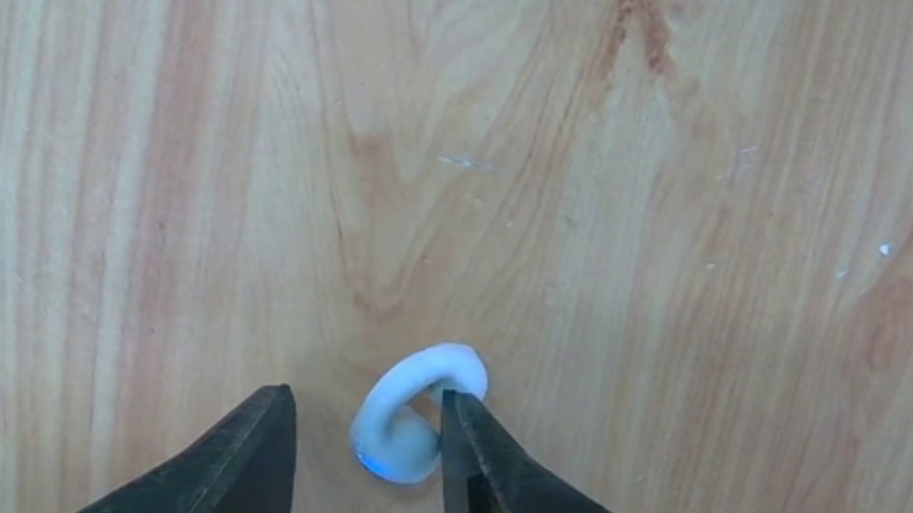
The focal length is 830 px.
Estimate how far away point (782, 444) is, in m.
0.162
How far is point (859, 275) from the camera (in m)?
0.155
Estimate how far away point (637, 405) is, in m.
0.160
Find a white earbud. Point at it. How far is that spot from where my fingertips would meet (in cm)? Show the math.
Where the fingertips would meet: at (368, 413), depth ≈ 14.9 cm
White earbud: at (395, 438), depth ≈ 16.0 cm
Ahead = object depth - fingertip depth = 16.0 - 14.9 = 1.1 cm
Right of the fingertips ≈ 0.5 cm
Down from the fingertips ≈ 0.6 cm
Straight-line distance = sqrt(ahead^2 + right^2 + down^2) = sqrt(1.1^2 + 0.5^2 + 0.6^2) = 1.3 cm
